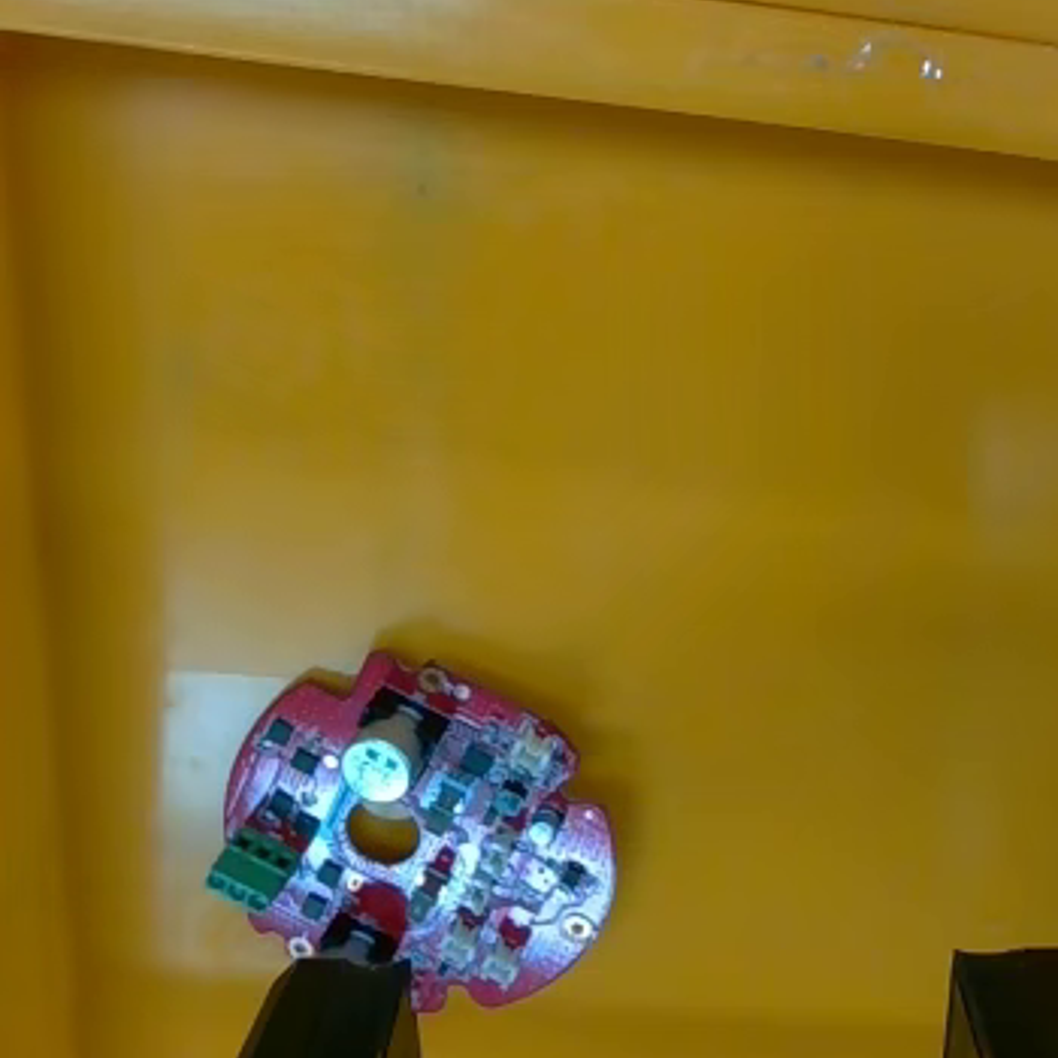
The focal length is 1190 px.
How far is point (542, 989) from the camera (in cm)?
29.8
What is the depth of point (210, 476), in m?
0.24
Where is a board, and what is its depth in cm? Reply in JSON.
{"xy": [415, 866], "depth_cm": 27.1}
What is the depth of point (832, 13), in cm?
15.7
